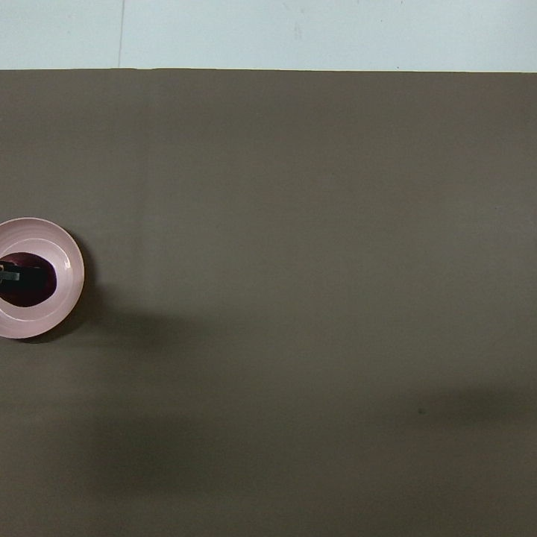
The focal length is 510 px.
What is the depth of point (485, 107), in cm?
92.7
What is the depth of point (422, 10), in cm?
96.0
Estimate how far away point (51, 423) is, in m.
0.827
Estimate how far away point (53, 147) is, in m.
0.900
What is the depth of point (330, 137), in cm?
91.8
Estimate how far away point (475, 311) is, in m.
0.874
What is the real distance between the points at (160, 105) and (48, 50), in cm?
23.4
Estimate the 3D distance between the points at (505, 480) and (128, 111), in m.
0.911
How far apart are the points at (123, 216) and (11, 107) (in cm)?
29.9
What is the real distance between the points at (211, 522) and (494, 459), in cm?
47.2
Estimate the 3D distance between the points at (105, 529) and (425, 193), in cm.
76.3
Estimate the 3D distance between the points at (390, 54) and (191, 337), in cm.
62.0
